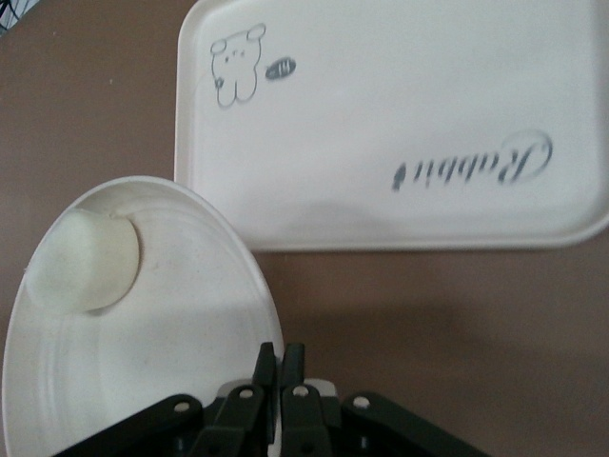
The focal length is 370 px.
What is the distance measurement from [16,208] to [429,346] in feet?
1.754

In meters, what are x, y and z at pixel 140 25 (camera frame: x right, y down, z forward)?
(-0.173, -0.213, 0.378)

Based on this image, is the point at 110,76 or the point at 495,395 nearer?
the point at 495,395

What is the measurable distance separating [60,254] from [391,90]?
22.4 centimetres

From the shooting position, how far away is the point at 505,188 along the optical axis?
0.200m

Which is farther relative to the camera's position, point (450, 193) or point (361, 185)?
point (361, 185)

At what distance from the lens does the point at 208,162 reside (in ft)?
1.007

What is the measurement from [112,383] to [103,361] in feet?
0.050

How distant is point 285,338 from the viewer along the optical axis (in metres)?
0.263

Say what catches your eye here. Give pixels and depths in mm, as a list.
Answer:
- plate [144,372]: 214 mm
- bun [84,262]: 207 mm

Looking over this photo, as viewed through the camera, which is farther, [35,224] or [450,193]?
[35,224]

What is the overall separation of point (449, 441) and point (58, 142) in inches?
19.96

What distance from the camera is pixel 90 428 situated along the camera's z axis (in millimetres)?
220

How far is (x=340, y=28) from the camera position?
0.841 ft

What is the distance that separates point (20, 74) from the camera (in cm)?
50.7

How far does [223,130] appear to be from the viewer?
0.303 metres

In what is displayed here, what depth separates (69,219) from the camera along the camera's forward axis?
0.214m

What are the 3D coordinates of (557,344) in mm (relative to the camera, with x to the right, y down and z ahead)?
(128, 58, 186)
